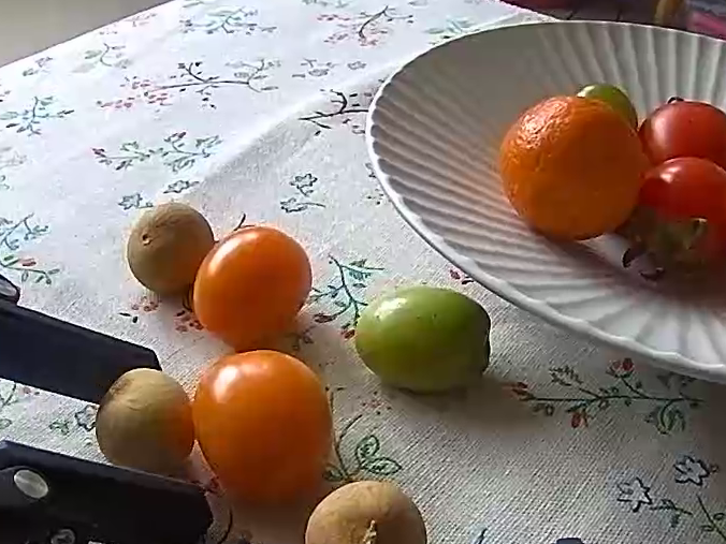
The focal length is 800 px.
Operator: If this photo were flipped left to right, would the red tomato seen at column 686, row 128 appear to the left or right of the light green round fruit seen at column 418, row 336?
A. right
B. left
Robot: B
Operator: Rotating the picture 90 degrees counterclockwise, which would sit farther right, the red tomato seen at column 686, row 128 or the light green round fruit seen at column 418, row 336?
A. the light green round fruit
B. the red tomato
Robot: A
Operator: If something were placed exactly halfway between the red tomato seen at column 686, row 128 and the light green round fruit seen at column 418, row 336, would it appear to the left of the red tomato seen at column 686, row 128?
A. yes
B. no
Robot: A
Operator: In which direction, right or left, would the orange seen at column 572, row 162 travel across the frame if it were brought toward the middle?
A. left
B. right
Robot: A
